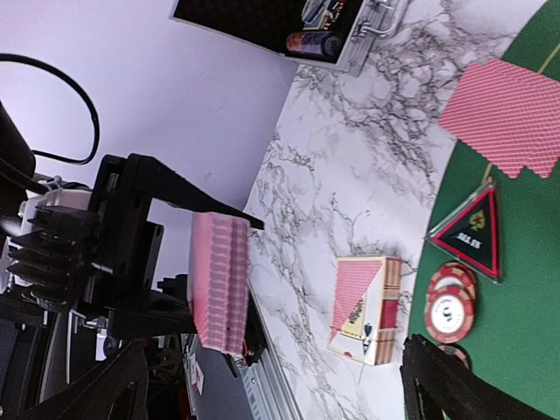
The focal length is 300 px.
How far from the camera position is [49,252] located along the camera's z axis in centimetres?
7.6

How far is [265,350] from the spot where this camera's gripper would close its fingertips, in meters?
0.361

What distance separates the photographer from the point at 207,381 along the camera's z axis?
63.0 cm

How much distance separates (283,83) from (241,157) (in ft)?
0.558

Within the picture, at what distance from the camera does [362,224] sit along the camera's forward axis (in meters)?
0.288

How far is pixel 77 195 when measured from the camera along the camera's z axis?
0.463 feet

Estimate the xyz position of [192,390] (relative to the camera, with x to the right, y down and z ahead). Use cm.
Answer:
(-23.6, 53.5, 75.0)

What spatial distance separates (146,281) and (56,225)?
0.136 m

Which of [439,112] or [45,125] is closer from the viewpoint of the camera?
[439,112]

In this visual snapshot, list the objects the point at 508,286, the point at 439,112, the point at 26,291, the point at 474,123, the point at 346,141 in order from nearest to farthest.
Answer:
the point at 26,291
the point at 508,286
the point at 474,123
the point at 439,112
the point at 346,141

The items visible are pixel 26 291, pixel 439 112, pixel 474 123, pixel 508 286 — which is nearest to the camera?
pixel 26 291

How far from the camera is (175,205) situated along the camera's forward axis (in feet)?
0.531

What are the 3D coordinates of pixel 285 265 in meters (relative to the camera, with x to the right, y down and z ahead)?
(0.018, 0.080, 0.411)

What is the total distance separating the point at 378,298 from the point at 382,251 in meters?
0.049

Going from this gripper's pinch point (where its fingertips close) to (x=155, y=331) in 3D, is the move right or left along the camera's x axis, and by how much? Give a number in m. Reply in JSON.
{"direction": "left", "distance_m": 0.068}

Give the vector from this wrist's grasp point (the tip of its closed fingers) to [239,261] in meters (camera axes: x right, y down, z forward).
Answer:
(-0.015, -0.029, 0.032)

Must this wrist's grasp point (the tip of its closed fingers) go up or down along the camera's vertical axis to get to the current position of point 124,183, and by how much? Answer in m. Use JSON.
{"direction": "up", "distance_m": 0.065}

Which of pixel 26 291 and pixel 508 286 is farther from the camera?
pixel 508 286

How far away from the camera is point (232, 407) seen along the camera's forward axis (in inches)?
18.89

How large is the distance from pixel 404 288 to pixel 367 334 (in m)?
0.049

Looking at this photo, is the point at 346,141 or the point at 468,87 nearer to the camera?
the point at 468,87

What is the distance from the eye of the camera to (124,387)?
0.247 ft

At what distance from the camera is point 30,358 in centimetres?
297.5

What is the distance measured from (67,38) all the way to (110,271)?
1.597 ft

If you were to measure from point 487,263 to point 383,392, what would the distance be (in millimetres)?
140

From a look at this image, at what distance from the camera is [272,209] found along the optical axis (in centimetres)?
48.6

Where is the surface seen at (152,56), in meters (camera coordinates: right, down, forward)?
(-0.212, -0.266, 0.457)
